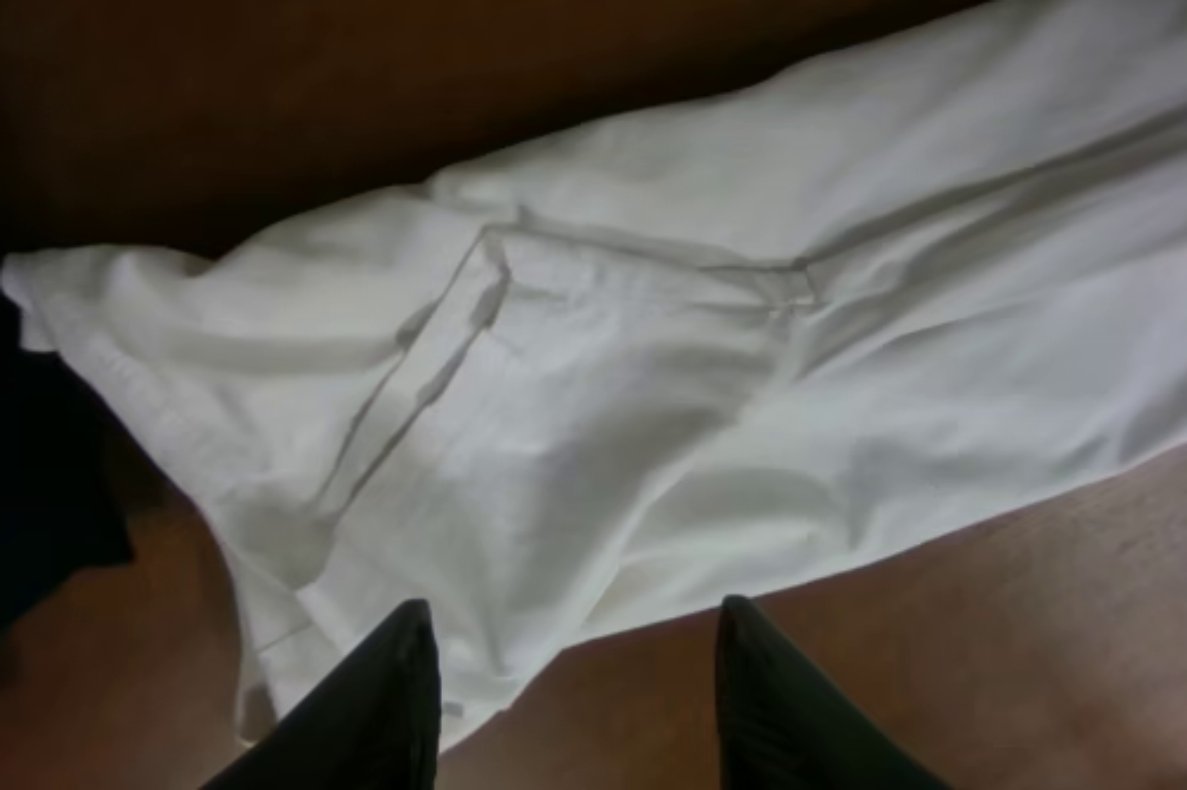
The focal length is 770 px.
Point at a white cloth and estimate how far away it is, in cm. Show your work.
Position in the image: (598, 385)
Opposite edges: (668, 110), (794, 584)
Size in the image = √((794 − 668)² + (584 − 110)²) = 490 px
Physical size ≈ 17.4 cm
Depth = focal length × physical size / size in the image = 770 × 17.4 / 490 = 27.3 cm
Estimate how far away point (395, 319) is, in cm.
24.1
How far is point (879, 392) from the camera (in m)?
0.269
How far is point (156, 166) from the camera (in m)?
0.242
